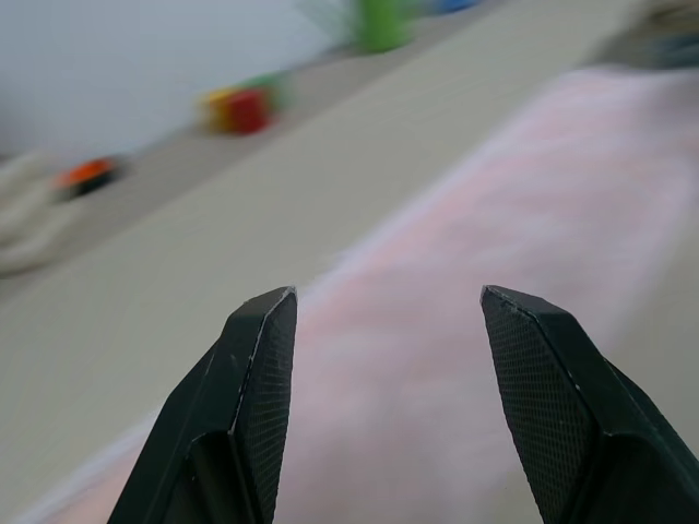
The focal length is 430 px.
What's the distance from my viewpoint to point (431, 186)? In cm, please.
28.7 cm
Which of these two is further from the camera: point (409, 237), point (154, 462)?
Point (409, 237)
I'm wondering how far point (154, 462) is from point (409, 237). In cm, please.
20.6 cm
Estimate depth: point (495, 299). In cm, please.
9.9 cm
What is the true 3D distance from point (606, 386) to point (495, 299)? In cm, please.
3.7 cm
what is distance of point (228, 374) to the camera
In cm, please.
6.6 cm
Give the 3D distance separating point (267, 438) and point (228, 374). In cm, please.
1.4 cm
